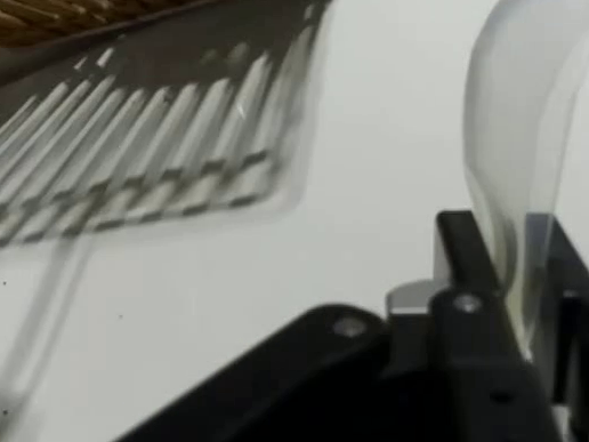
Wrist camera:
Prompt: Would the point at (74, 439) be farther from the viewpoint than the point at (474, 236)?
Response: yes

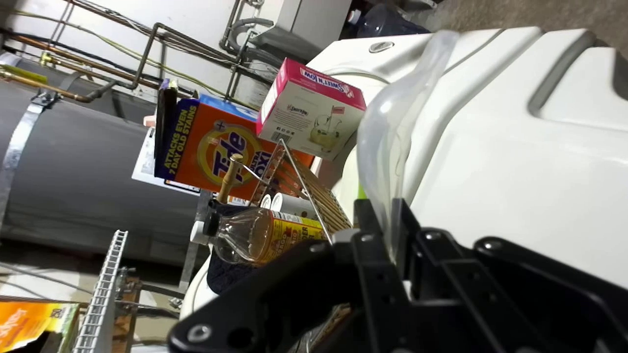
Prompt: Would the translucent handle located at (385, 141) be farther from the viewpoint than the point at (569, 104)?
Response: no

